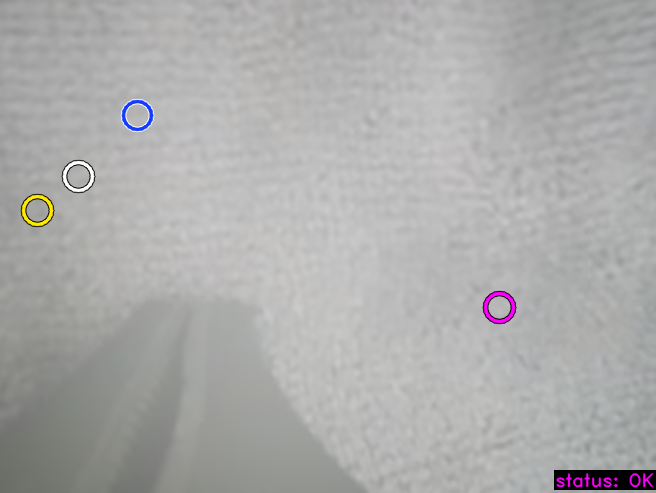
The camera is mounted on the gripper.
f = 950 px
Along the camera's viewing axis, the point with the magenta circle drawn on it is 0.143 m out.
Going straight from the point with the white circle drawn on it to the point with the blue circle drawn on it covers 0.011 m.
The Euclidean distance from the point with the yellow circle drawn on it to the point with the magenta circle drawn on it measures 0.067 m.
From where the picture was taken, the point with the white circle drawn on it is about 0.122 m away.
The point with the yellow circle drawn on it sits 0.120 m from the camera.
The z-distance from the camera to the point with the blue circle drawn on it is 0.123 m.
